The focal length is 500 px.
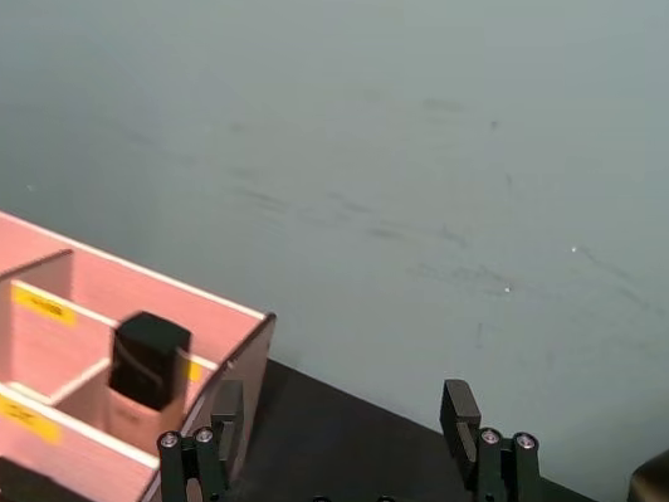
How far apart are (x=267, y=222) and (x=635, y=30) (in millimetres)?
340

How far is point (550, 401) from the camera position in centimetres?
45.2

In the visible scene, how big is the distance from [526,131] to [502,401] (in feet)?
0.809

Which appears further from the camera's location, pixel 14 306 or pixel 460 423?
pixel 14 306

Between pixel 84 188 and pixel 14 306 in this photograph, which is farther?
pixel 84 188

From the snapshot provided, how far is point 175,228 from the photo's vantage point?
53.1 centimetres

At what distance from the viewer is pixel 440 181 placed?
1.399 ft

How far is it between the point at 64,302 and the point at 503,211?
338 mm

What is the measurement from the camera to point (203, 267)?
0.534 metres

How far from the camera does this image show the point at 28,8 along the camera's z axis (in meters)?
0.511

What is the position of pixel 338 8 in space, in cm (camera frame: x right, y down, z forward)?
(0.4, -20.5, 41.1)

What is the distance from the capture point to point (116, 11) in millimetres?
478

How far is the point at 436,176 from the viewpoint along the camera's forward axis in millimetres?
427

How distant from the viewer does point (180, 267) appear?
0.544 m

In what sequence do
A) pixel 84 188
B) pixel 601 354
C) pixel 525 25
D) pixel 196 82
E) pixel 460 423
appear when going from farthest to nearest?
pixel 84 188 → pixel 196 82 → pixel 601 354 → pixel 525 25 → pixel 460 423

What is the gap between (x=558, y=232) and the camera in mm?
408

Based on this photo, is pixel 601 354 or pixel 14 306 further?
pixel 601 354

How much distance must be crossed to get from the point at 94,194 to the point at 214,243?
6.35 inches

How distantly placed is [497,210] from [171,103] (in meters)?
0.329

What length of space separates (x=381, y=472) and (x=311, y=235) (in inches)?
8.58

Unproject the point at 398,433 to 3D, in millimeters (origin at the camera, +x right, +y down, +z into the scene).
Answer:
(58, 167, 459)

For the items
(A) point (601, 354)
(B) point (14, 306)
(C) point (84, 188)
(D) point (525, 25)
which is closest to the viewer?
(B) point (14, 306)

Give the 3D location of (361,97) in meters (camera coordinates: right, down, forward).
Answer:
(0.023, -0.133, 0.427)
